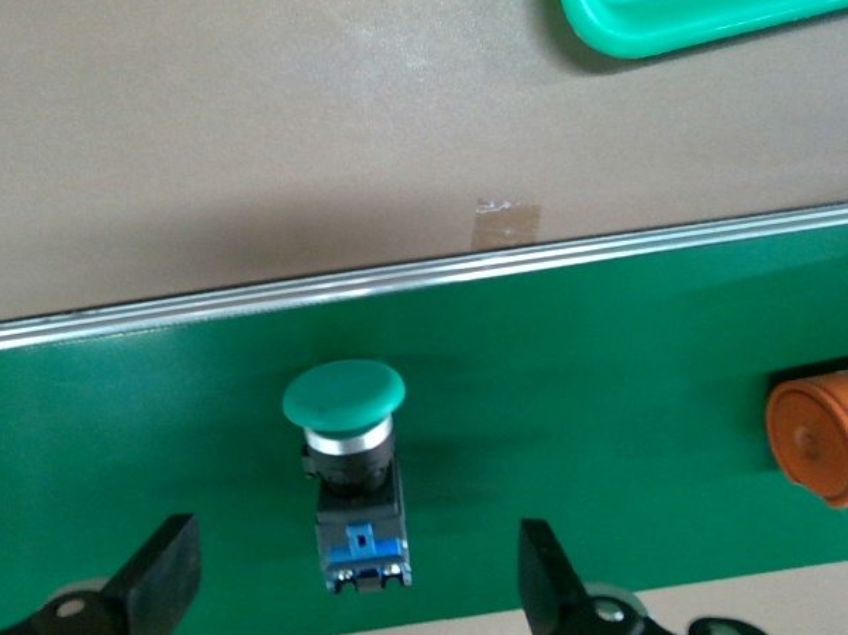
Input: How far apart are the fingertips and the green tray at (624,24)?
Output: Around 20.3 centimetres.
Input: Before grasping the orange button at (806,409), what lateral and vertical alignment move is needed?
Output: Right 15.0 centimetres, up 3.1 centimetres.
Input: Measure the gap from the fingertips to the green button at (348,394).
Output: Around 4.1 centimetres.
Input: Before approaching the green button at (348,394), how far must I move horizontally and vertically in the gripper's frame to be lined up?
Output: Left 0.5 centimetres, up 3.9 centimetres.
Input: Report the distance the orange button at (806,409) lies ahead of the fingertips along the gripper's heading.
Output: Around 2.3 centimetres.
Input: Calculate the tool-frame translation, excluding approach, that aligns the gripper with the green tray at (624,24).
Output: Right 9.5 centimetres, up 17.0 centimetres.
